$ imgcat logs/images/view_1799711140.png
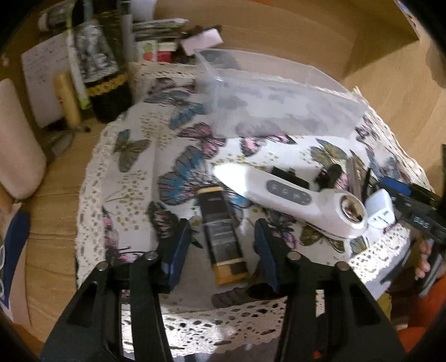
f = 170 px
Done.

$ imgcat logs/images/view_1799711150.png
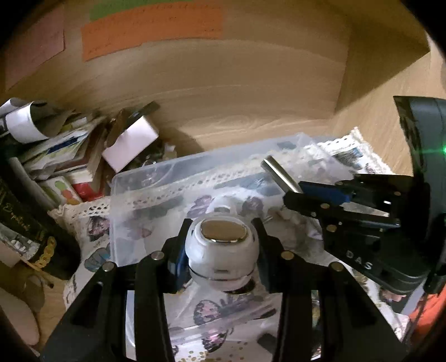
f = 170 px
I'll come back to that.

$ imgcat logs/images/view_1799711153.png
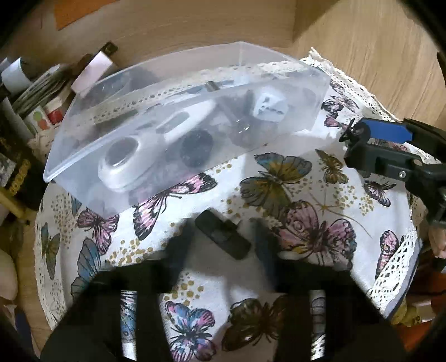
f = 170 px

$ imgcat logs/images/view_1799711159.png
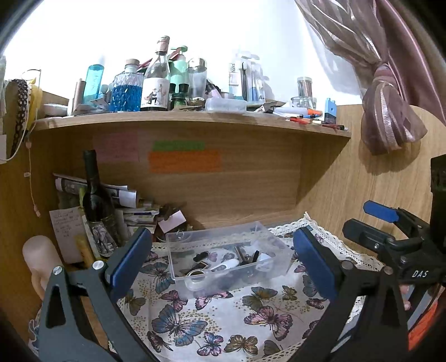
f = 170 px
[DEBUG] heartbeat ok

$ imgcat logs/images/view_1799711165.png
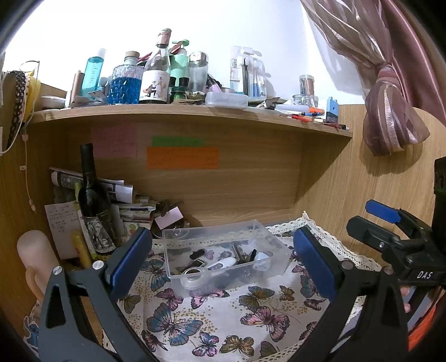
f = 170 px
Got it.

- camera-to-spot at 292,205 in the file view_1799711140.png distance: 130 mm.
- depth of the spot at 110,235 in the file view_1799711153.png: 117 mm.
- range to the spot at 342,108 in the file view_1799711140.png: 186 mm.
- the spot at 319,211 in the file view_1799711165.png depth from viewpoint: 505 mm.
